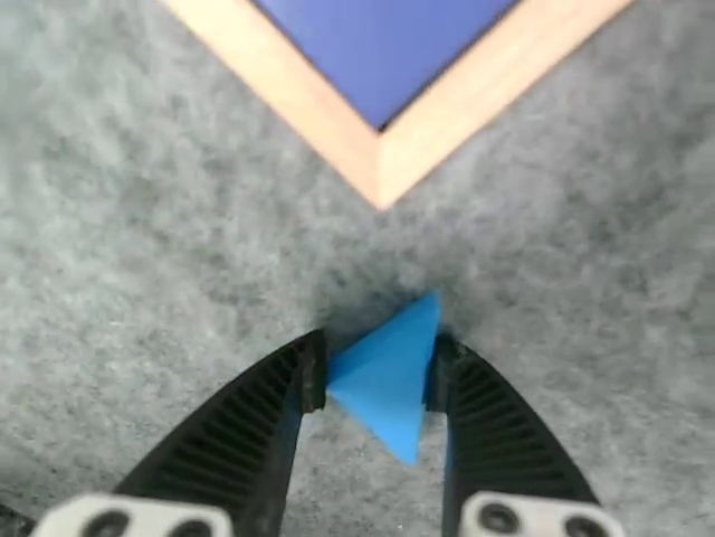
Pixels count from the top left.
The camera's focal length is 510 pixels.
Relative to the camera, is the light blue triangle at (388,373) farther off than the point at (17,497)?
No.
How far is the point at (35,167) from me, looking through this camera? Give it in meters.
0.104
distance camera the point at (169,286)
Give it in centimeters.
11.7
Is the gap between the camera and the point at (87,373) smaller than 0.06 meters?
No.
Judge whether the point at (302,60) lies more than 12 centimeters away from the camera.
No.
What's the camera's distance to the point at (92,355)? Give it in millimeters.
131
